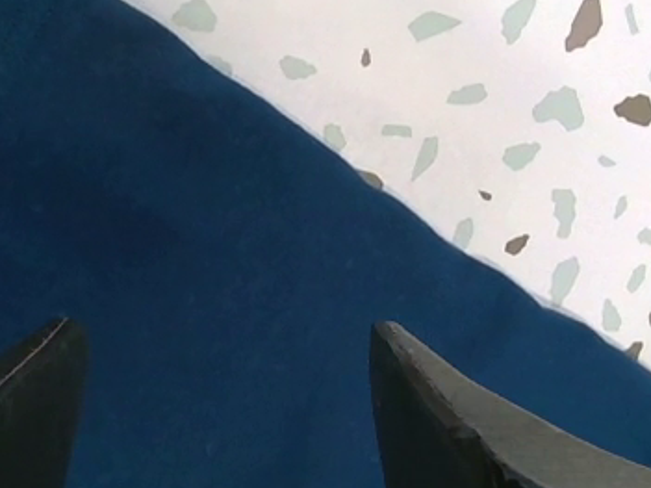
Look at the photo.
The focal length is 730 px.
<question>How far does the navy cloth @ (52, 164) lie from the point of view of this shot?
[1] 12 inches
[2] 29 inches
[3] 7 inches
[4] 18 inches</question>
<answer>[3]</answer>
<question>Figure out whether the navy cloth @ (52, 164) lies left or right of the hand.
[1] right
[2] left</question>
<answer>[2]</answer>
